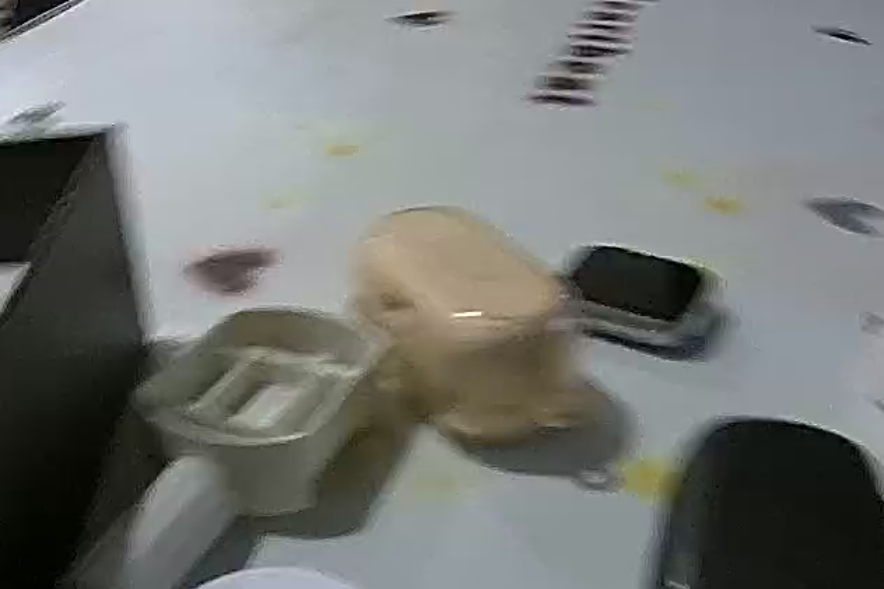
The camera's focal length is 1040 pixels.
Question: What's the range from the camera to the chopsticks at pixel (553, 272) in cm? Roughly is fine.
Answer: I don't see the chopsticks anywhere in the frame.

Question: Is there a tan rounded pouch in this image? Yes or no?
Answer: yes

